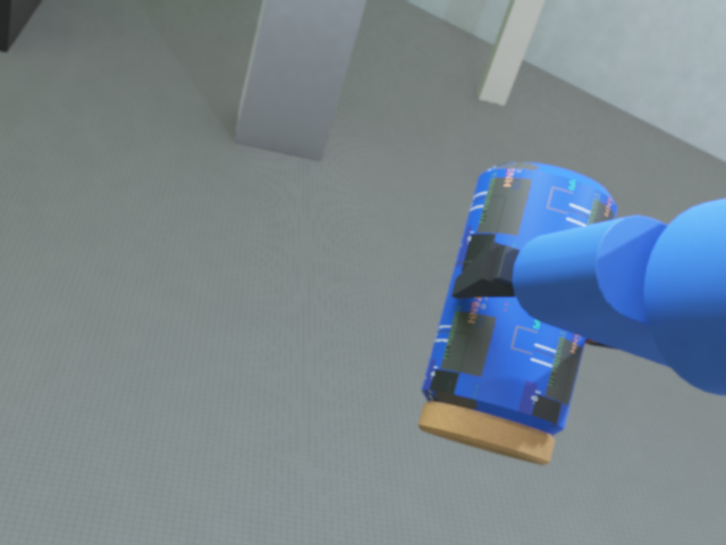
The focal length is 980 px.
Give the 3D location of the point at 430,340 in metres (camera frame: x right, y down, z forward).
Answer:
(0.143, 0.143, 2.070)

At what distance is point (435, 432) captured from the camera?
19.21 inches

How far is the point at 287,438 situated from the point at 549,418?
49.81 inches

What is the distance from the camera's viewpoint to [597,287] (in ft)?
1.164

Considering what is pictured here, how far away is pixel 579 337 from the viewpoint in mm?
494

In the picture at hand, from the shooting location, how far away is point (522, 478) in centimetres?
179.0

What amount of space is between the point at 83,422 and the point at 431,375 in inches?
48.35

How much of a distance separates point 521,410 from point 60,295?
1.531 m

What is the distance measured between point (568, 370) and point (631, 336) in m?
0.102

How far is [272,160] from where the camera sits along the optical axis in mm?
2540

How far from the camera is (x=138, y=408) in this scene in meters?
1.667

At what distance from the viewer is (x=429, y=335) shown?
2.082 metres

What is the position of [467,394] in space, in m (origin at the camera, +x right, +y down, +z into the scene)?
(0.051, 0.059, 0.477)

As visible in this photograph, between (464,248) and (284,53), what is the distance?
2.008 metres

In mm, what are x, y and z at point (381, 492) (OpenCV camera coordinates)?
(32, 374, 1663)

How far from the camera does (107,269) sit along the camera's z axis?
196.4cm

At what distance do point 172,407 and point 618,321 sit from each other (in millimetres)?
1408

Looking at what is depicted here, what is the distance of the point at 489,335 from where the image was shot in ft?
1.578
